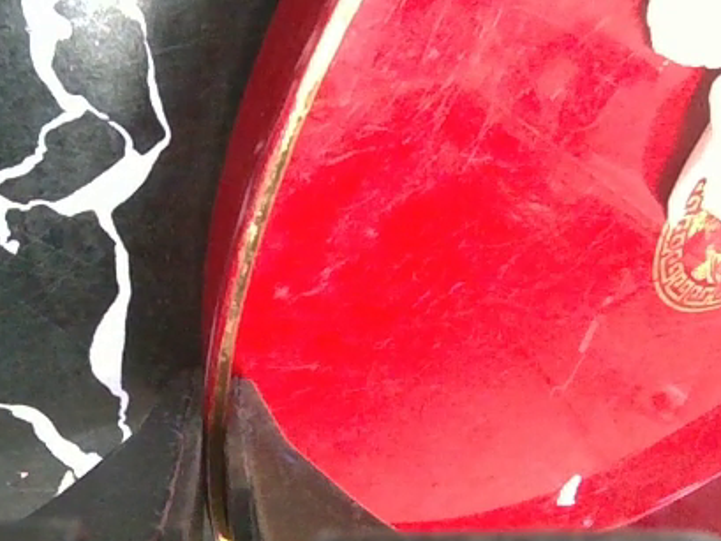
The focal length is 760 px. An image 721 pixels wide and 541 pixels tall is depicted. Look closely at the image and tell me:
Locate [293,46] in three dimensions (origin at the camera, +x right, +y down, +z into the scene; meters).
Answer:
(-0.009, -0.028, 0.097)

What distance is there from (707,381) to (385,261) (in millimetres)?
133

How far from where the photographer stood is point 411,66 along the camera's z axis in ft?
0.398

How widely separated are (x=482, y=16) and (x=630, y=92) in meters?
0.040

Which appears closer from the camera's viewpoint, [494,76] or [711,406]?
[494,76]

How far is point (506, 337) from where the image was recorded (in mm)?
176

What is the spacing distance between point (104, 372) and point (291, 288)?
37 millimetres

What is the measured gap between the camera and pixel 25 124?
0.100 meters

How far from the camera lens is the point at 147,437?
102 mm

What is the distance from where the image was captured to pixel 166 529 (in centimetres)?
7.2

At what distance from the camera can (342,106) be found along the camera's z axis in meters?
0.119

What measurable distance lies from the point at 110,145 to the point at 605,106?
3.56 inches

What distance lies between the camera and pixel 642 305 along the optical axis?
195mm

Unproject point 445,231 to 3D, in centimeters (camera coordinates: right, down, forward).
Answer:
(1.5, -0.7, 14.7)

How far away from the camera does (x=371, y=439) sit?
0.172 metres

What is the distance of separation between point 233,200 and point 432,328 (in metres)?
0.068

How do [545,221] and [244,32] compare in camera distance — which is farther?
[545,221]

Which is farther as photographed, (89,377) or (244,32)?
(89,377)

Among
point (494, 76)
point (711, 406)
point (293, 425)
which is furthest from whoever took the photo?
point (711, 406)

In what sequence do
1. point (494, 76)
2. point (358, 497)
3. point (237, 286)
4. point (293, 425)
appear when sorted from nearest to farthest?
point (237, 286)
point (494, 76)
point (293, 425)
point (358, 497)

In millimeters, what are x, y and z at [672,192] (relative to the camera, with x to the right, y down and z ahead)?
(64, -16, 173)

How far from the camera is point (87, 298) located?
12.2 cm

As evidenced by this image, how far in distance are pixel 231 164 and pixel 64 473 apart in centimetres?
7.6
